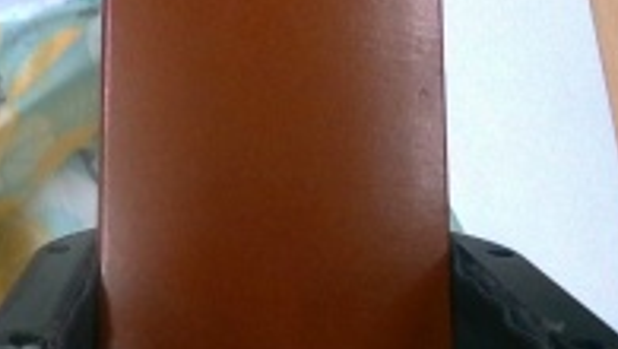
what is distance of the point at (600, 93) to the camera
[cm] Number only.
39.9

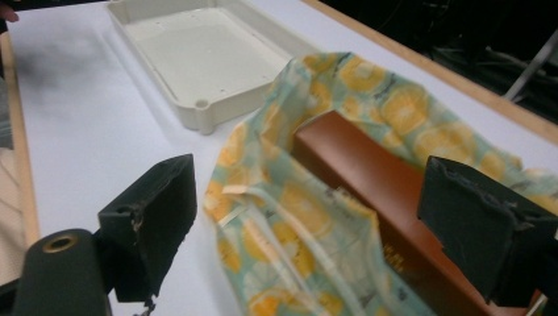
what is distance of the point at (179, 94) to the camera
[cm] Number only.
35.8

